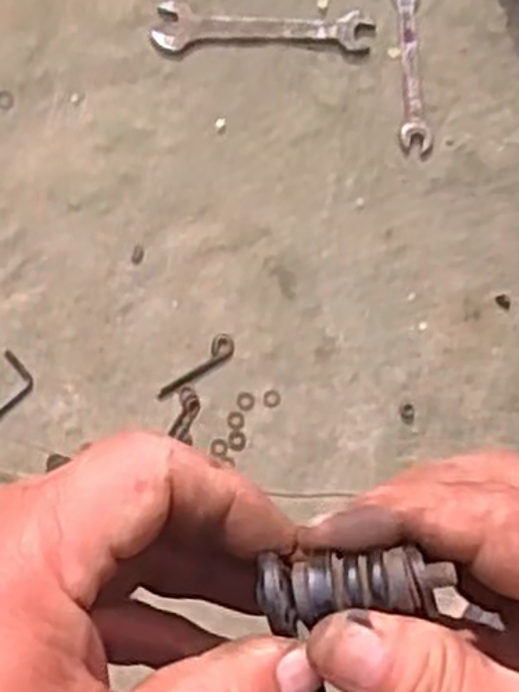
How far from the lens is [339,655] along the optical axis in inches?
8.73

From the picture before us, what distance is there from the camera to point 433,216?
712mm

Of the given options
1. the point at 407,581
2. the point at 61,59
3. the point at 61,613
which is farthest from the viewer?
the point at 61,59

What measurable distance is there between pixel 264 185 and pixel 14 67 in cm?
18.3

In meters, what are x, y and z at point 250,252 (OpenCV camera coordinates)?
(-0.006, -0.064, 0.687)

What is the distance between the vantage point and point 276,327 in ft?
2.265

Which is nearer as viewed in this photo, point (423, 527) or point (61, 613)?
point (61, 613)

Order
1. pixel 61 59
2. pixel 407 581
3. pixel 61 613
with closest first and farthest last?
pixel 61 613 → pixel 407 581 → pixel 61 59

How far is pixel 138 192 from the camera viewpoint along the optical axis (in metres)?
0.677

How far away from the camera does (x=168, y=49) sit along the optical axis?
679 millimetres

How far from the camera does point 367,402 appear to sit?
0.699 metres

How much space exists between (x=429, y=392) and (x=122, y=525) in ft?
1.676

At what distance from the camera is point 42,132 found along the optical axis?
66.9cm

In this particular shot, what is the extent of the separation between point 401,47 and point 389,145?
6.8 centimetres

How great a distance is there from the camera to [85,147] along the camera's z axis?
2.211 feet

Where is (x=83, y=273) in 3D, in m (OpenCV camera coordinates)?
(-0.117, -0.049, 0.668)

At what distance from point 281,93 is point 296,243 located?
104 millimetres

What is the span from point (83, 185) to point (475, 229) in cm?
27.5

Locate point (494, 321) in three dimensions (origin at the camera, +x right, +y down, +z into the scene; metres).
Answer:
(0.165, -0.017, 0.715)

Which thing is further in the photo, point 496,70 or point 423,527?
point 496,70

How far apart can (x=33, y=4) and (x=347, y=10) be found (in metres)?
0.213

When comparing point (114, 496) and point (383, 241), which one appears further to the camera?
point (383, 241)

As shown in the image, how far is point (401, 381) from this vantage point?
702 millimetres
